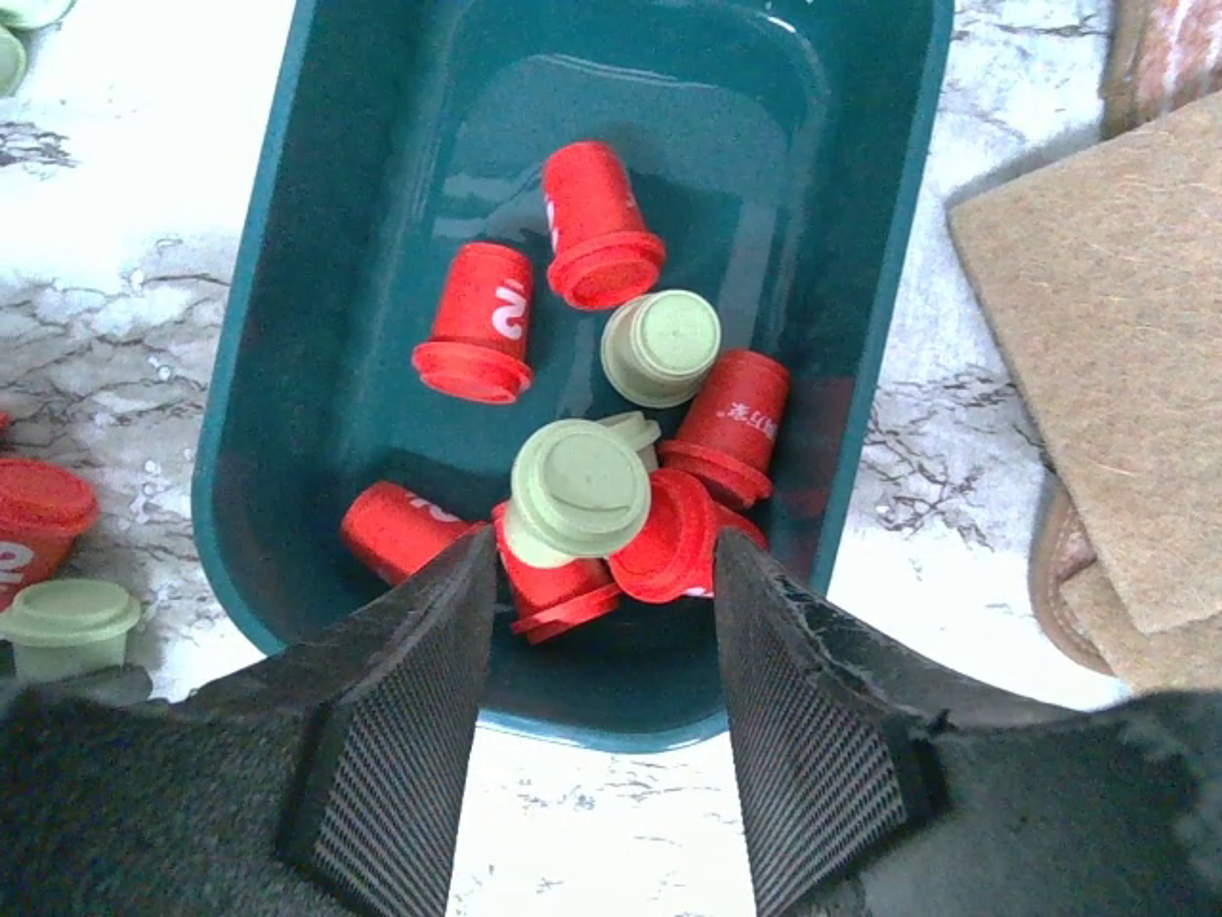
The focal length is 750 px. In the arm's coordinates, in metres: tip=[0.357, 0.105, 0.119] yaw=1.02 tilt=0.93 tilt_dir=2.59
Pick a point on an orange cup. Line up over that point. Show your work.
Orange cup: pixel (48, 505)
Where the gripper would land: (593, 542)
Error right in the image ~ -0.171 m
Error up in the image ~ 0.009 m
Image right, in the arm's axes = (cos(yaw), sin(yaw)) = (cos(1.02), sin(1.02)) = (0.523, 0.852)
Image up, in the arm's axes = (-sin(yaw), cos(yaw)) = (-0.852, 0.523)
Move = error right * image right + error up * image up = -0.171 * (0.523, 0.852) + 0.009 * (-0.852, 0.523) = (-0.097, -0.141) m
Goal = tip + move = (0.357, 0.105) + (-0.097, -0.141) = (0.260, -0.036) m
Length of the move = sqrt((-0.097)**2 + (-0.141)**2) = 0.171 m
Lined up to begin with (within 0.02 m)? 0.171 >= 0.02, so no
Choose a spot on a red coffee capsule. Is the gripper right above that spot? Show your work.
Red coffee capsule: pixel (472, 354)
Where the gripper would land: (593, 542)
Error right in the image ~ -0.036 m
Error up in the image ~ 0.052 m
Image right, in the arm's axes = (cos(yaw), sin(yaw)) = (cos(1.02), sin(1.02)) = (0.523, 0.852)
Image up, in the arm's axes = (-sin(yaw), cos(yaw)) = (-0.852, 0.523)
Move = error right * image right + error up * image up = -0.036 * (0.523, 0.852) + 0.052 * (-0.852, 0.523) = (-0.063, -0.003) m
Goal = tip + move = (0.357, 0.105) + (-0.063, -0.003) = (0.294, 0.102) m
Length of the move = sqrt((-0.063)**2 + (-0.003)**2) = 0.063 m
Lined up (within 0.02 m)? 0.063 >= 0.02, so no
